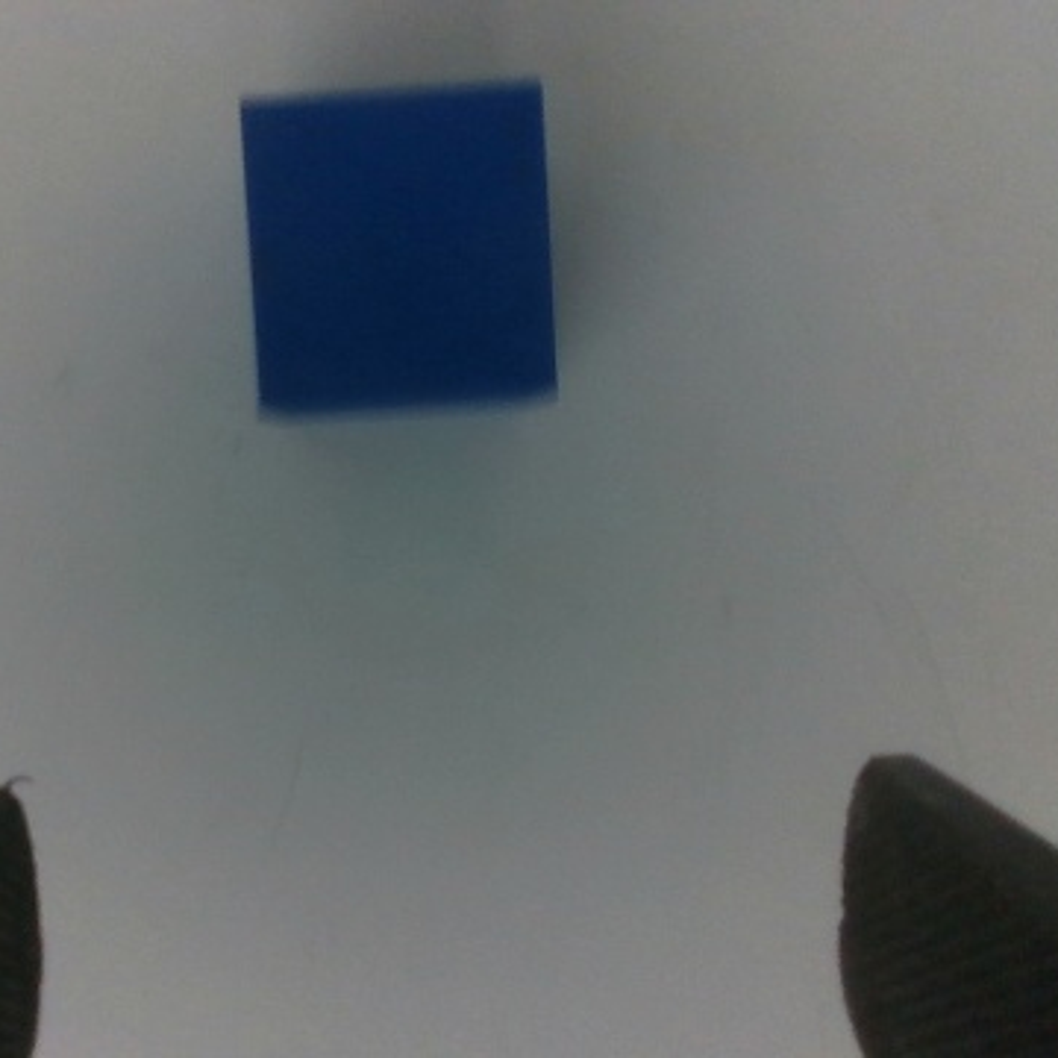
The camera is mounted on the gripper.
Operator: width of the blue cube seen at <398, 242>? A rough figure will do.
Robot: 5 cm
